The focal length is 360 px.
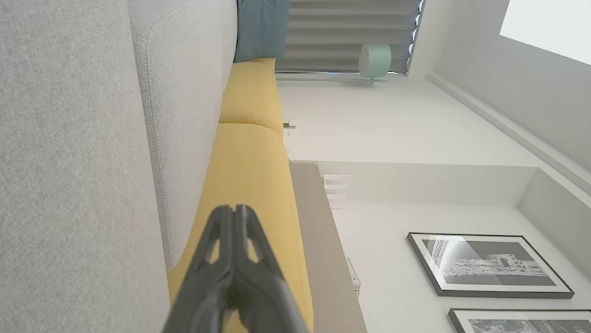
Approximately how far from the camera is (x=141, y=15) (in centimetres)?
56.8

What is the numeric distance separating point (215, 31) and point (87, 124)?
3.416ft

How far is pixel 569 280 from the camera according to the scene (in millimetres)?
1863

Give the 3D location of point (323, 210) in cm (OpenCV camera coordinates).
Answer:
(12.1, 20.3, 169.0)

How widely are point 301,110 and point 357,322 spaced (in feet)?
6.42

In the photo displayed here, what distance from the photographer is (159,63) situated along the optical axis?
1.892ft

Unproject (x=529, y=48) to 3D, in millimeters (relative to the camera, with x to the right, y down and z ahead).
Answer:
(1569, -795, 2738)

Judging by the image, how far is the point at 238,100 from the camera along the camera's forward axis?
76.91 inches

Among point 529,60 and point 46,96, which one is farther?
point 529,60

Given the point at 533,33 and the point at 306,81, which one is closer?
the point at 533,33

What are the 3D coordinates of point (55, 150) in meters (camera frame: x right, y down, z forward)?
(-0.144, -0.011, 0.197)

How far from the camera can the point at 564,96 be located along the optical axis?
2446mm

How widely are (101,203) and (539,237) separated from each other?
242.2 centimetres

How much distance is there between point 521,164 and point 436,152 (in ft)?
1.52

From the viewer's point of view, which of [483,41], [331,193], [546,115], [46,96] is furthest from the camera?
[483,41]

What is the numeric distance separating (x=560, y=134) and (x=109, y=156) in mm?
2778

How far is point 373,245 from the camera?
195.3 centimetres

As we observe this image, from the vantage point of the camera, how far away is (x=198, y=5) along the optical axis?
960mm

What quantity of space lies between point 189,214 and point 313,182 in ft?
3.81

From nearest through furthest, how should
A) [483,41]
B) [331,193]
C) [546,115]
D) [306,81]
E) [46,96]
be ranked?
[46,96] < [331,193] < [546,115] < [483,41] < [306,81]

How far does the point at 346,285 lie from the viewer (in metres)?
1.29

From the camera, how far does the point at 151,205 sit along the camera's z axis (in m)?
0.42

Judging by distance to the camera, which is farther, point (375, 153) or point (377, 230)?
point (375, 153)
